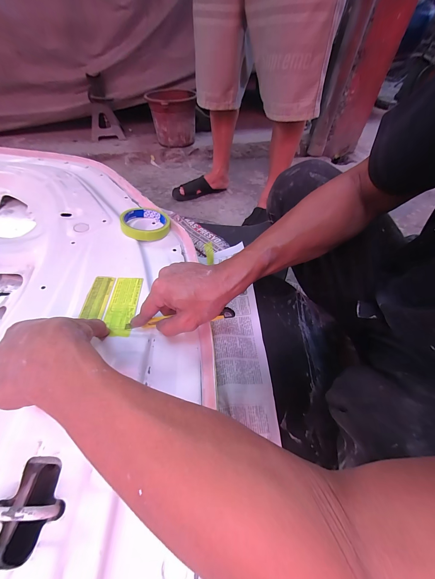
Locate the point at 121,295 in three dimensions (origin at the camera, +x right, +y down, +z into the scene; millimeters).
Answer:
(-146, 9, 355)

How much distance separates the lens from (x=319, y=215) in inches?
11.24

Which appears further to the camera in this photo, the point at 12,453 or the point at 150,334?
the point at 150,334

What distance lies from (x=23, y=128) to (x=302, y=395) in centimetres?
204.7

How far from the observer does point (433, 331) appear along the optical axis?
205 mm

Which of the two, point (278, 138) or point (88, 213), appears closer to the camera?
point (88, 213)

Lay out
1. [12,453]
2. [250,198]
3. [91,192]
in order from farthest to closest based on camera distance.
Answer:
1. [250,198]
2. [91,192]
3. [12,453]

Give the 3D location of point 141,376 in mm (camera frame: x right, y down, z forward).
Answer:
(-91, 105, 280)

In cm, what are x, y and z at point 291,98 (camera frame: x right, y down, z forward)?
(19.0, -49.2, 60.3)

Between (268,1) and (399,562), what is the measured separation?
901mm

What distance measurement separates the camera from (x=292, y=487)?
12.4 centimetres

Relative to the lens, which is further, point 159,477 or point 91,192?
point 91,192

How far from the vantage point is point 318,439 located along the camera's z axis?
338mm

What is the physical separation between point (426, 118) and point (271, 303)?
0.955 feet

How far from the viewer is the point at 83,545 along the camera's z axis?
18.9 centimetres

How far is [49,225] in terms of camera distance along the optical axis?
0.475 metres

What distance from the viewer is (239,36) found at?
2.259 ft

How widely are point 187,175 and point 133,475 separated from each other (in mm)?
1361

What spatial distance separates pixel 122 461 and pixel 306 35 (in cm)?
81.9

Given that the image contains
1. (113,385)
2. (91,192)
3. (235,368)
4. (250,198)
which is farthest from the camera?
(250,198)

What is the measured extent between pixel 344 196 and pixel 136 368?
327mm

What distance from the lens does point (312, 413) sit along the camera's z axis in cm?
35.0

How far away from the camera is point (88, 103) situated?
1328 mm
